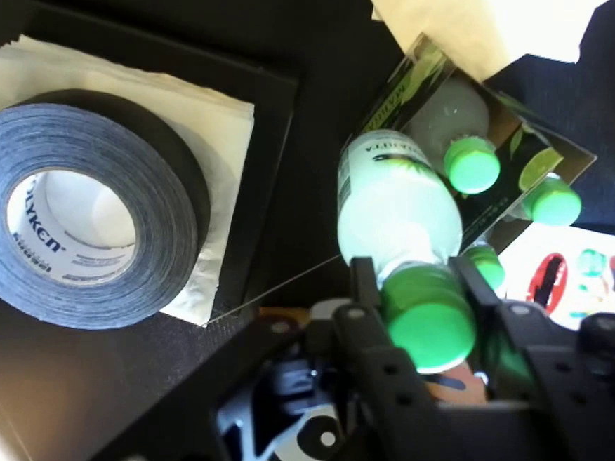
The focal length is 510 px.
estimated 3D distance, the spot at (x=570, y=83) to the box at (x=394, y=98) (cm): 15.6
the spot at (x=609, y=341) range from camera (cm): 11.4
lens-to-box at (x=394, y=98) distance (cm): 35.6
